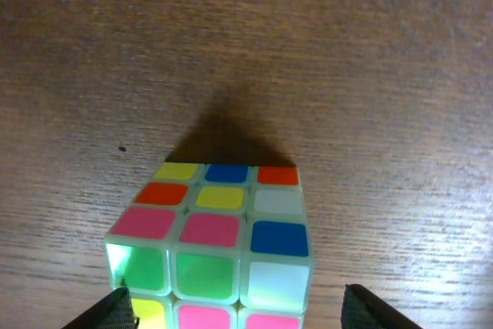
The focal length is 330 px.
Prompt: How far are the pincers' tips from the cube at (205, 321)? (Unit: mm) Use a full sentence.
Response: The cube at (205, 321) is located 11 millimetres from the end effector's fingertips.

